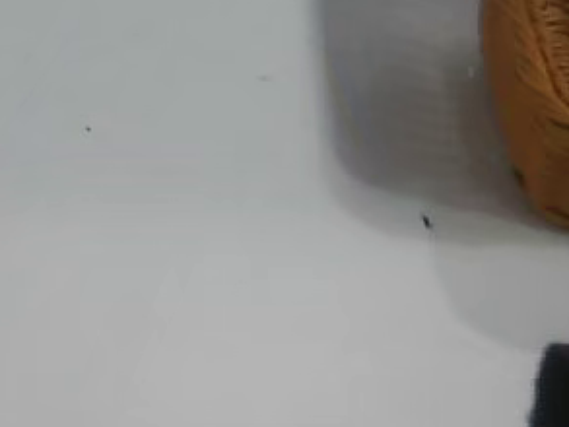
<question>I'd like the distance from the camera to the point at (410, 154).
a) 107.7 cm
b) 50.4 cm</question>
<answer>b</answer>
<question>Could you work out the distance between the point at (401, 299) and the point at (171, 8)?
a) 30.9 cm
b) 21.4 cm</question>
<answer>b</answer>
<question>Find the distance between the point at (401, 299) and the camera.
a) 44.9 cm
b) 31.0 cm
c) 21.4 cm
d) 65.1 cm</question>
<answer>a</answer>
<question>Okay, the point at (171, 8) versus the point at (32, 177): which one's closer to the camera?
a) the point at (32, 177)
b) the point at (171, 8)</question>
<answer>a</answer>
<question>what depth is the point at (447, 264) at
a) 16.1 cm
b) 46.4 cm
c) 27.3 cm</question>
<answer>b</answer>
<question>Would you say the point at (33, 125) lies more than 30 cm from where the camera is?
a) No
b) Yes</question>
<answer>b</answer>
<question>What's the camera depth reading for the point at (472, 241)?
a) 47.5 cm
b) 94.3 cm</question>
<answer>a</answer>
